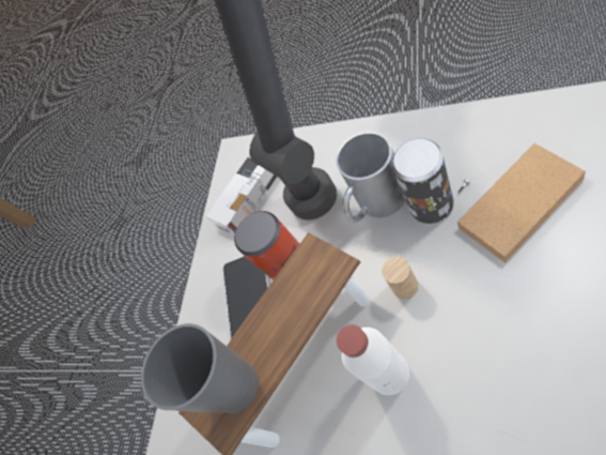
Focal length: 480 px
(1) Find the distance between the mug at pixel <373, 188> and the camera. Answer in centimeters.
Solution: The depth is 65.3 cm.
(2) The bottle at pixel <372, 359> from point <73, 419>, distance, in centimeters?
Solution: Roughly 150.8 cm in a straight line.
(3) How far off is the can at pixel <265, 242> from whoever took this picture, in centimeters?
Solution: It's about 62.7 cm away.
